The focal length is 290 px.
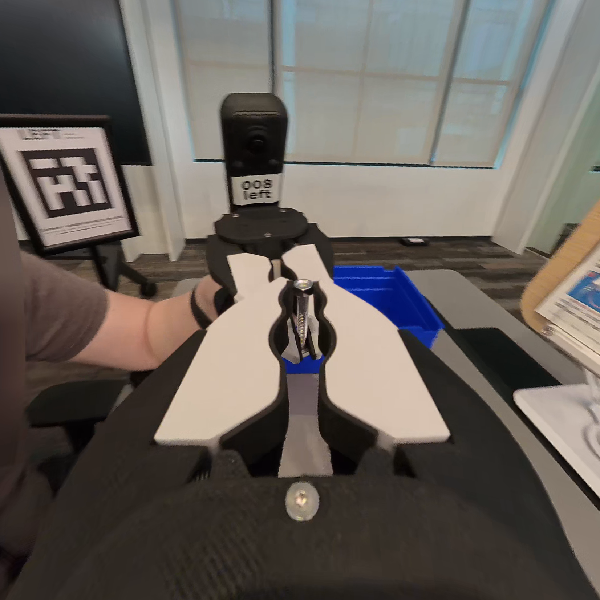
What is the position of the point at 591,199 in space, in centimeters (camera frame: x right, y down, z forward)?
(321.7, -111.0, 313.5)

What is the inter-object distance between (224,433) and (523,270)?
130.09 inches

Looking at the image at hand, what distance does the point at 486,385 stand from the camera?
46.4 centimetres

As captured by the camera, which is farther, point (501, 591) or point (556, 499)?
point (556, 499)

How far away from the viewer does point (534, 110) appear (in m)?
2.649

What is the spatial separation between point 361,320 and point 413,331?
357 millimetres

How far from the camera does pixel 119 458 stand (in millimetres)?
61

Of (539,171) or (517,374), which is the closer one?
(517,374)

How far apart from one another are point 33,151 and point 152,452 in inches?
35.83

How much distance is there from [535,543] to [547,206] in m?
3.890

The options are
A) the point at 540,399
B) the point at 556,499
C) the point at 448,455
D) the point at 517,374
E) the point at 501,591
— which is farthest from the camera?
the point at 517,374

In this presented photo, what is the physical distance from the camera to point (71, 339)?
37.4cm

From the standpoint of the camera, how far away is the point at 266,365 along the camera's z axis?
0.083 m

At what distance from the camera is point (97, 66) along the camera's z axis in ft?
3.498

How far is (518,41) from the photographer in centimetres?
243.2

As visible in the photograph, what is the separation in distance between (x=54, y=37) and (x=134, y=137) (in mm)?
347

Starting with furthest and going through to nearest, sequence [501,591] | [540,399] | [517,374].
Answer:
[517,374], [540,399], [501,591]

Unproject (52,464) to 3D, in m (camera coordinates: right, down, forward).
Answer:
(-0.405, 0.270, 0.493)

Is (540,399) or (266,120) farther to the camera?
(540,399)

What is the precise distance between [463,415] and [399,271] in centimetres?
55.4

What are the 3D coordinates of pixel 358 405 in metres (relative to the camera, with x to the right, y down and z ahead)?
(0.014, 0.026, 0.071)

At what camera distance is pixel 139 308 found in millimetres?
437

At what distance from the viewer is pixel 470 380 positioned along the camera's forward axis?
18.68 inches
